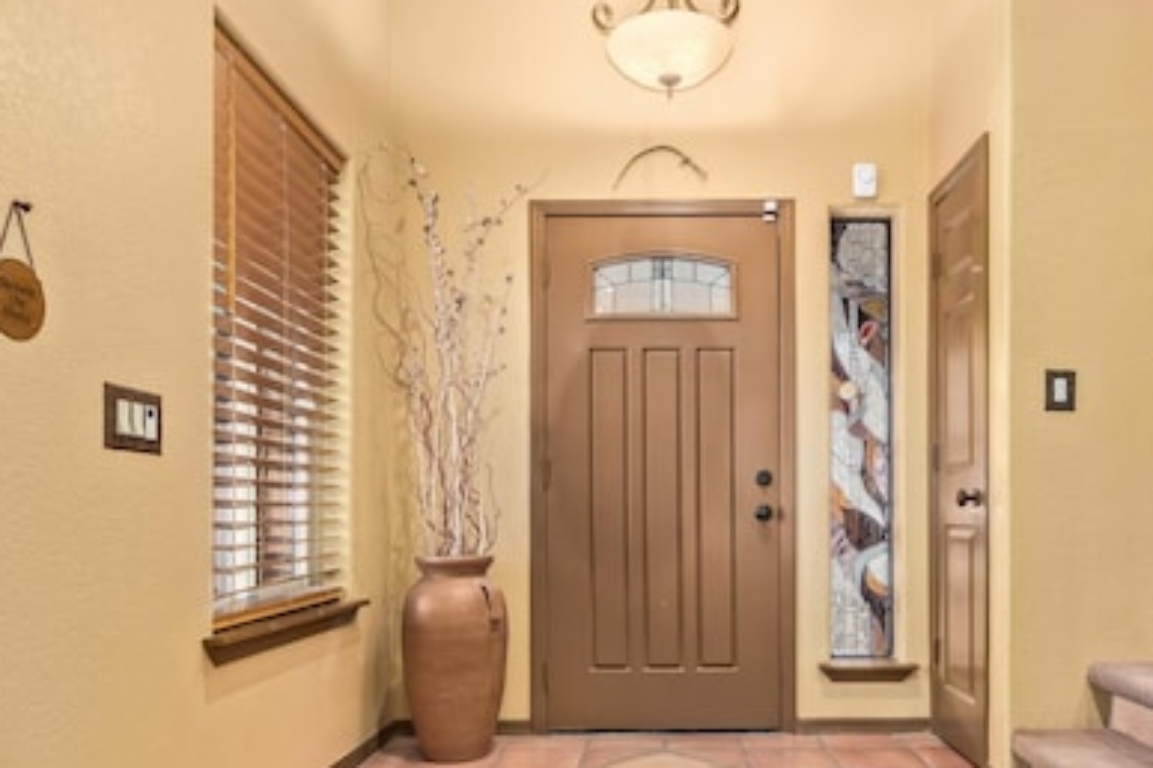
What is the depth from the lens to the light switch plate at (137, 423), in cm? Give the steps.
Edge pixels: (131, 387), (132, 453)
Physical size parallel to the image plane ≈ 13.2 cm
Size in pixels = sqrt((132 - 131)^2 + (453 - 387)^2) = 66 px
Focal length ≈ 880 px
Depth = focal length * physical size / size in pixels = 880 * 13.2 / 66 = 176.0 cm
